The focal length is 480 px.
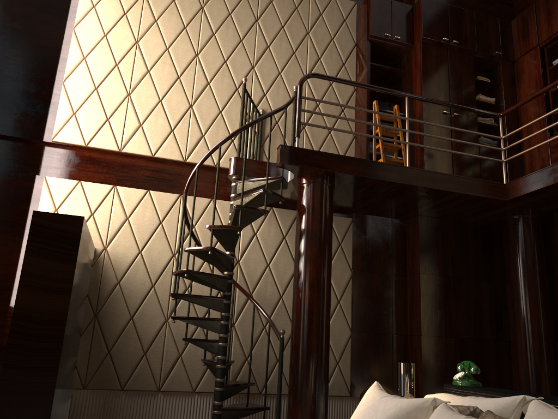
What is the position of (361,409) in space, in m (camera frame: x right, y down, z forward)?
(0.35, 0.84, 2.04)

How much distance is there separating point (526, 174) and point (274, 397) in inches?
141

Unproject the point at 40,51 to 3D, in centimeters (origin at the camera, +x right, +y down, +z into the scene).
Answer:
(-226, -149, 458)

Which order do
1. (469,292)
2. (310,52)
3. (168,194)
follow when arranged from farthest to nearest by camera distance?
1. (310,52)
2. (469,292)
3. (168,194)

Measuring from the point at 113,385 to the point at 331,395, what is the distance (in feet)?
6.51

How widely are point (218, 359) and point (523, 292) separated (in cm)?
284

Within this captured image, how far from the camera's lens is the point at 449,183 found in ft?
14.1

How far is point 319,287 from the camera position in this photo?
3792 millimetres

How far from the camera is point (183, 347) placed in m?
4.28

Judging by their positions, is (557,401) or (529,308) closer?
(557,401)

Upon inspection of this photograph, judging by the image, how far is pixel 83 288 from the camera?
12.3 feet

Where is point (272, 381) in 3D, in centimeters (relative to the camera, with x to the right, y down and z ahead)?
(-6, 158, 444)

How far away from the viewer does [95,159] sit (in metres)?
4.55

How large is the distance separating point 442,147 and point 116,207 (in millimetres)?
3362

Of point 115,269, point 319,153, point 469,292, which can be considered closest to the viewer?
point 319,153

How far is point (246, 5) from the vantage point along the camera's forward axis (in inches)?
211

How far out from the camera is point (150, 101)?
15.6ft

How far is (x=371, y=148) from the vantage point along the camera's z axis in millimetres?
5418

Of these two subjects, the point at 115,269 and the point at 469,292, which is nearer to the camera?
the point at 115,269

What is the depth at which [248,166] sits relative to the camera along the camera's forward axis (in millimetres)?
4213

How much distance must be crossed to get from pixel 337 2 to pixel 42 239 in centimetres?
437

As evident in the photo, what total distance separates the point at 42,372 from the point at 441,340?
3.58 meters

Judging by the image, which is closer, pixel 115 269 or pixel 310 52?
pixel 115 269
